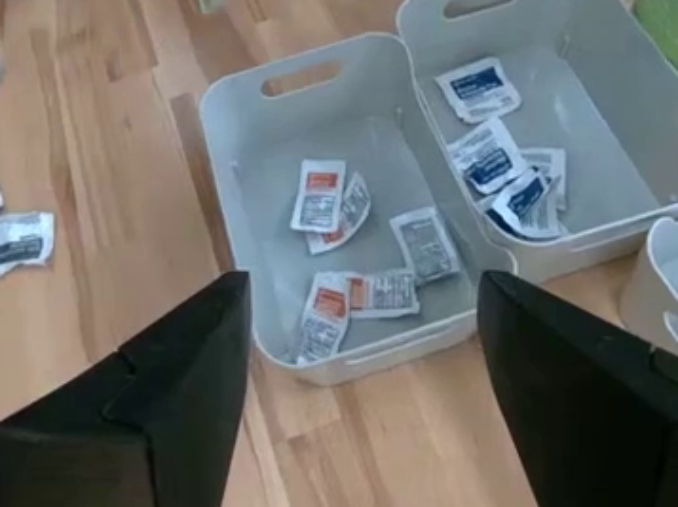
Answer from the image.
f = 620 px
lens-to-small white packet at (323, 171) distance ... 43.9 centimetres
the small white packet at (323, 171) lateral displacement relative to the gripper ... 0.6 centimetres left
